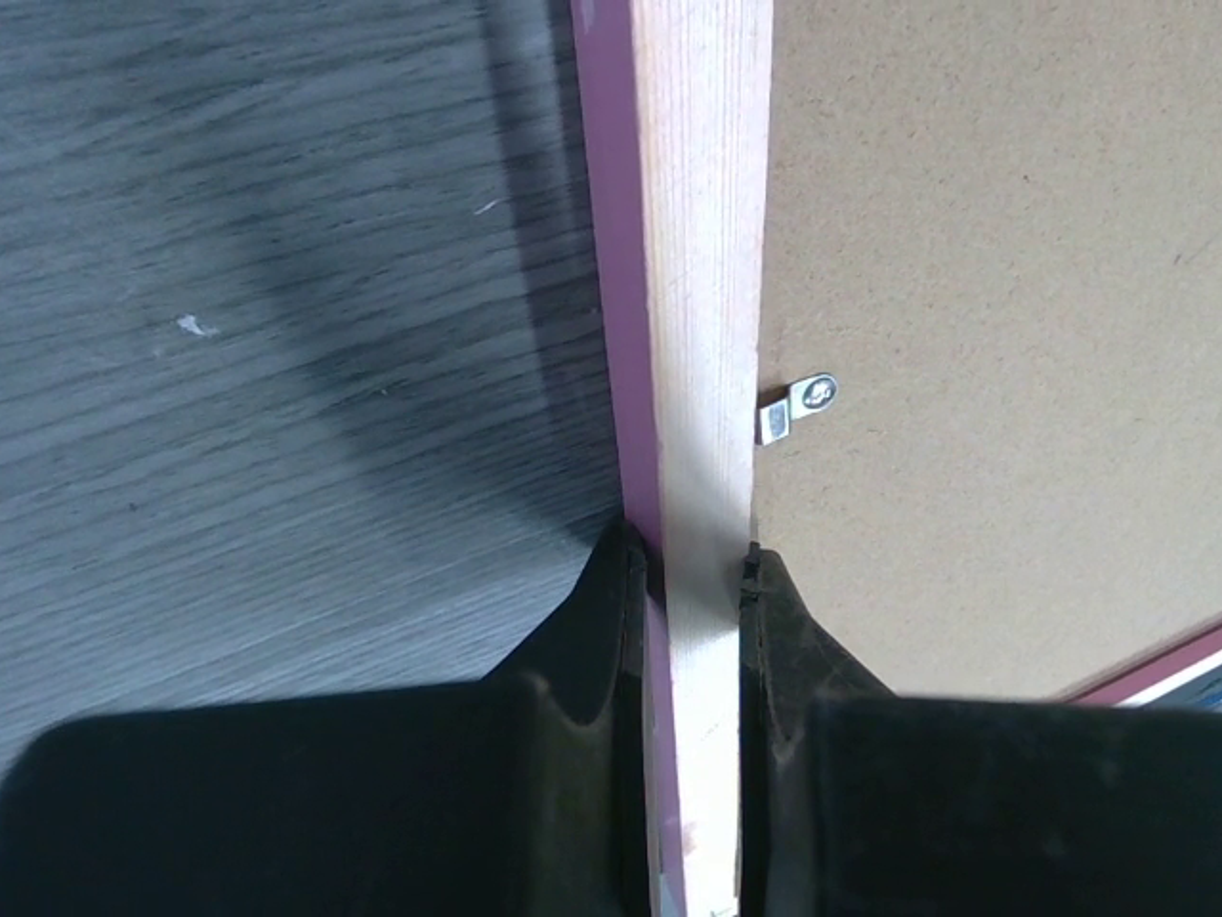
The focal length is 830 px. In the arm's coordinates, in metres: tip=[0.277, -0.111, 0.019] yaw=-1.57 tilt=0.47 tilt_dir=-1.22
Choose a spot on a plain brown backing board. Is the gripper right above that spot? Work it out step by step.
Plain brown backing board: at (1148, 266)
Going straight down, the gripper lands at: (706, 561)
Error right in the image ~ 0.091 m
Error up in the image ~ 0.039 m
Image right, in the arm's axes = (cos(yaw), sin(yaw)) = (cos(-1.57), sin(-1.57)) = (0.001, -1.000)
Image up, in the arm's axes = (-sin(yaw), cos(yaw)) = (1.000, 0.001)
Move = error right * image right + error up * image up = 0.091 * (0.001, -1.000) + 0.039 * (1.000, 0.001) = (0.039, -0.091) m
Goal = tip + move = (0.277, -0.111) + (0.039, -0.091) = (0.316, -0.202) m
Distance to move = sqrt(0.039**2 + (-0.091)**2) = 0.099 m
Lined up (within 0.02 m)? 0.099 >= 0.02, so no
